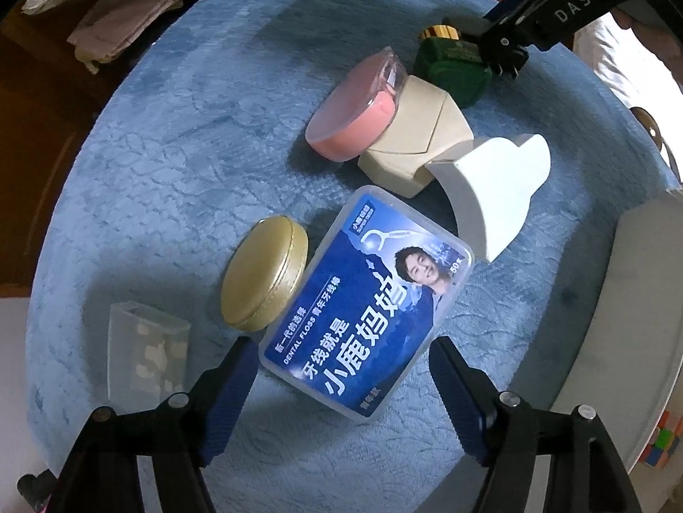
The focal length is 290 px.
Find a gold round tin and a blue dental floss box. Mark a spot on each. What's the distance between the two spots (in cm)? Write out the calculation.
Gold round tin: pixel (264, 291), depth: about 10.3 cm
Blue dental floss box: pixel (367, 299), depth: about 10.6 cm
Difference across the image: about 3.8 cm
Depth difference = 10.6 - 10.3 = 0.3 cm
Straight-line distance = sqrt(difference across the image^2 + depth difference^2) = sqrt(3.8^2 + 0.3^2) = 3.8 cm
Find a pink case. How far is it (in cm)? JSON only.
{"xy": [353, 109], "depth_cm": 10.7}
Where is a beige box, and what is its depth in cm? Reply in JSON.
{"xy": [415, 137], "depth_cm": 11.7}
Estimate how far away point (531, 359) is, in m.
0.136
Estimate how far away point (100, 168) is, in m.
0.139
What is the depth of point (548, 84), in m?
0.141
